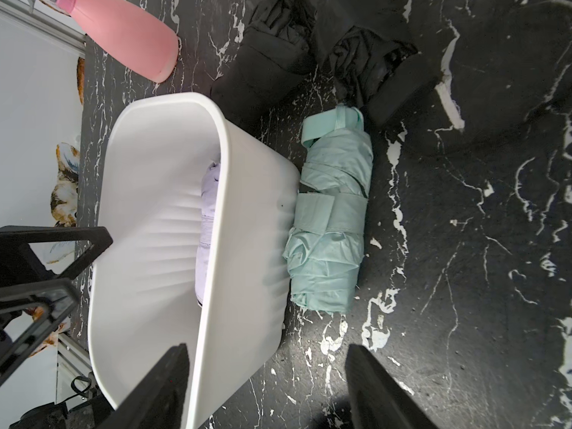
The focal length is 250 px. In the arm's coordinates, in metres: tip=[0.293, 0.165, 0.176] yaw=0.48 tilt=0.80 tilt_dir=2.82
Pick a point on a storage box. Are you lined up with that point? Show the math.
Storage box: at (253, 239)
Going straight down, the gripper lands at: (376, 287)
Offset right in the image ≈ -0.064 m
Offset up in the image ≈ 0.039 m
Image right, in the arm's axes = (cos(yaw), sin(yaw)) = (cos(0.48), sin(0.48)) = (0.887, 0.462)
Image up, in the arm's axes = (-sin(yaw), cos(yaw)) = (-0.462, 0.887)
Move = offset right × image right + offset up × image up = -0.064 × (0.887, 0.462) + 0.039 × (-0.462, 0.887) = (-0.075, 0.005) m
Target = tip + move = (0.293, 0.165) + (-0.075, 0.005) = (0.218, 0.170) m
Length of the move = √((-0.075)² + 0.005²) = 0.075 m
Lined up (within 0.02 m)? 0.075 ≥ 0.02, so no
